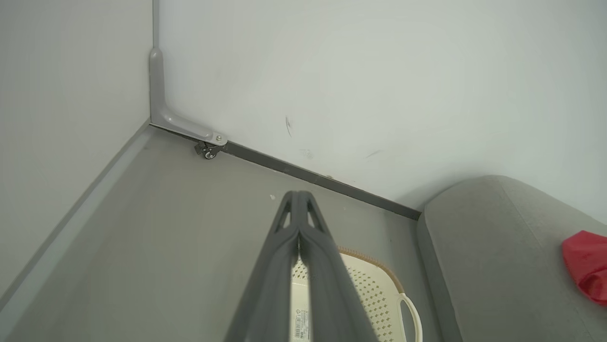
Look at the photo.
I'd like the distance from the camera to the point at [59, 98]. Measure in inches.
12 in
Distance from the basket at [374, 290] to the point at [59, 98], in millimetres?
650 mm
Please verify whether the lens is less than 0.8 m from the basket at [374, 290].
yes
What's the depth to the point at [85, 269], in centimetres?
41 cm
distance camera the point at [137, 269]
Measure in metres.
0.45 m
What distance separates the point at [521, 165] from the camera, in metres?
0.64 m
